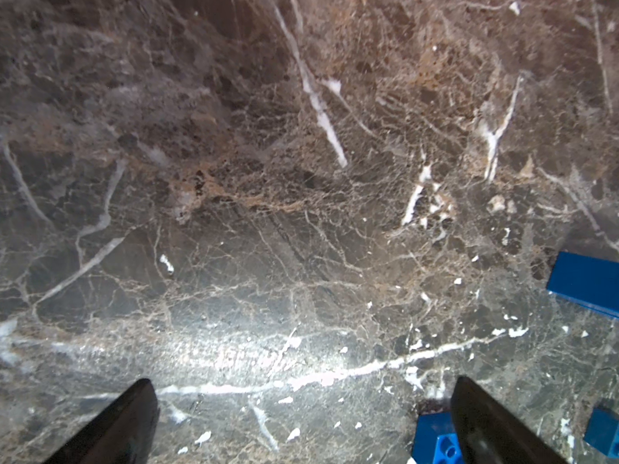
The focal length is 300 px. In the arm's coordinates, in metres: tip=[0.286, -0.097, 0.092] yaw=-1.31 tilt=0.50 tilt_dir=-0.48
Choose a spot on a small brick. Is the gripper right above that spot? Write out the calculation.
Small brick: pixel (434, 446)
Where the gripper would land: (253, 304)
Offset right in the picture ≈ 0.117 m
Offset up in the picture ≈ -0.103 m
Picture right, in the arm's axes = (cos(yaw), sin(yaw)) = (cos(-1.31), sin(-1.31)) = (0.258, -0.966)
Picture up, in the arm's axes = (-sin(yaw), cos(yaw)) = (0.966, 0.258)
Move = offset right · picture right + offset up · picture up = 0.117 · (0.258, -0.966) + (-0.103) · (0.966, 0.258) = (-0.069, -0.140) m
Target = tip + move = (0.286, -0.097) + (-0.069, -0.140) = (0.217, -0.237) m
Length of the move = √((-0.069)² + (-0.140)²) = 0.156 m
Lined up (within 0.02 m)? 0.156 ≥ 0.02, so no
